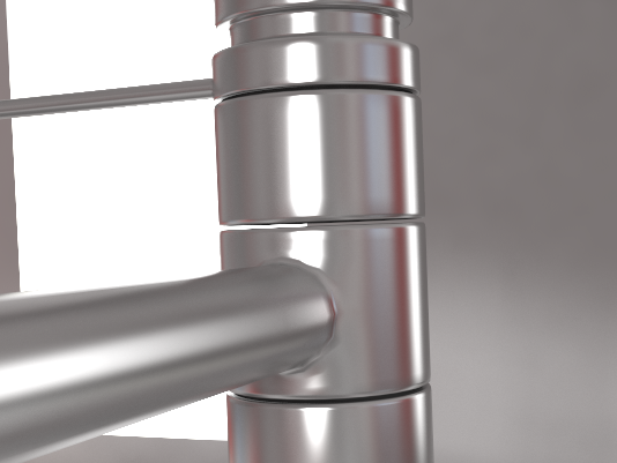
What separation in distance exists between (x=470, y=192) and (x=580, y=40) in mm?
655

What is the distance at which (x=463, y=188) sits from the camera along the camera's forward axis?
12.5 feet

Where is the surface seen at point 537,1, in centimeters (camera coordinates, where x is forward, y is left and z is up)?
(369, -82, 82)

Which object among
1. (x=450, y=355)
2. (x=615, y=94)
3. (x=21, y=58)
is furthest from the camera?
(x=21, y=58)

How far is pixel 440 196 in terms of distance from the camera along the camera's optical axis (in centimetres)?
384

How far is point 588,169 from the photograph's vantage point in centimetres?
363

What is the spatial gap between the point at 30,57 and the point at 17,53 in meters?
0.09

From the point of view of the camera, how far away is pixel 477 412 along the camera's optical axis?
379cm

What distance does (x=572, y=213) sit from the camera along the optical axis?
3651 mm

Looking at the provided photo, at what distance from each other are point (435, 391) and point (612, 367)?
0.66 meters

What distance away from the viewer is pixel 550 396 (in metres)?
3.69

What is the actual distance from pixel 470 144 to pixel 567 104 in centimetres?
37

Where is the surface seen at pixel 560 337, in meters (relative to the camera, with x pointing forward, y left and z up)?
(3.67, -0.91, -0.38)

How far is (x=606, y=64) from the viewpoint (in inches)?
142

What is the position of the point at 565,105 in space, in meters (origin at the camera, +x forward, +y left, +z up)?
(3.66, -0.91, 0.45)

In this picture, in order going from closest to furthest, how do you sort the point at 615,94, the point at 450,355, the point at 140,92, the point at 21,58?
1. the point at 140,92
2. the point at 615,94
3. the point at 450,355
4. the point at 21,58

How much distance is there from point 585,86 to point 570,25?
22 centimetres

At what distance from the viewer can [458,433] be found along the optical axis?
3821 millimetres

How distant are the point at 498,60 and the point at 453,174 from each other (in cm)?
44

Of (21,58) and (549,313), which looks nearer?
(549,313)

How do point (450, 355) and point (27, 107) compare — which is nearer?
point (27, 107)

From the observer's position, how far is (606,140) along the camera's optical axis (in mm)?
3607
